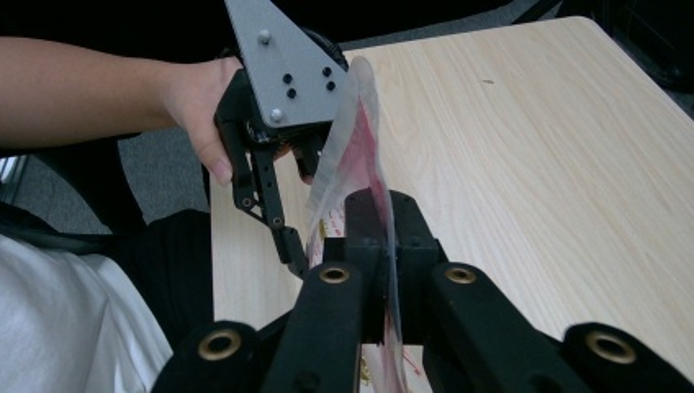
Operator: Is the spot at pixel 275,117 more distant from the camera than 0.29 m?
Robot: no
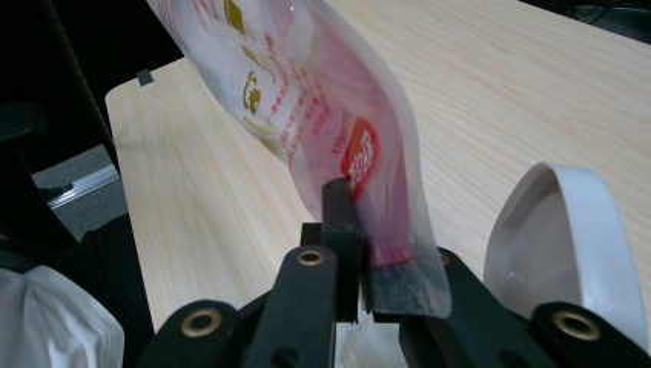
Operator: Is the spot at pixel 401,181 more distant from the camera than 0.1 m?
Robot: no
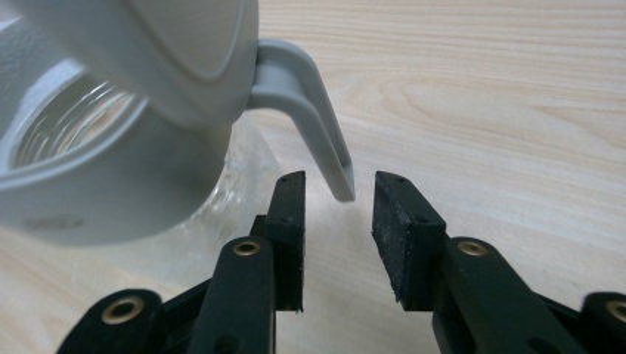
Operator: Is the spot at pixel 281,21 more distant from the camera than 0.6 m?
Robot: no
